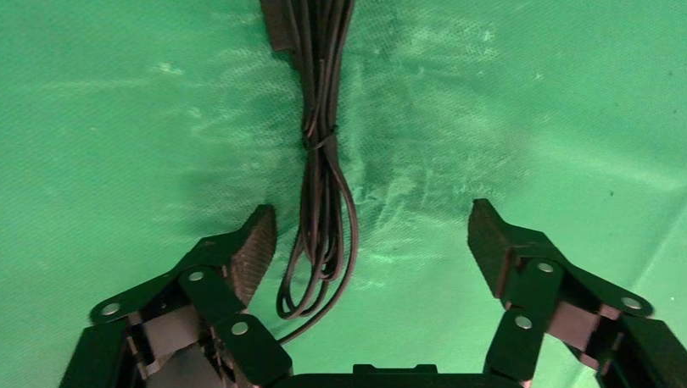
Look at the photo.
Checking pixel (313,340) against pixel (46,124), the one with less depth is pixel (46,124).
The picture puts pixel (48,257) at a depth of 135 mm.
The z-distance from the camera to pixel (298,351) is 170 mm.
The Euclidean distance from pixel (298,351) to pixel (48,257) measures 105 mm.
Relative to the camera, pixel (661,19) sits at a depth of 139 mm.
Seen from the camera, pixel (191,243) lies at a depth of 142 mm.
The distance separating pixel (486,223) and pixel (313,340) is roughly 94 mm.
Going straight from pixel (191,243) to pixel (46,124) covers 60 mm.
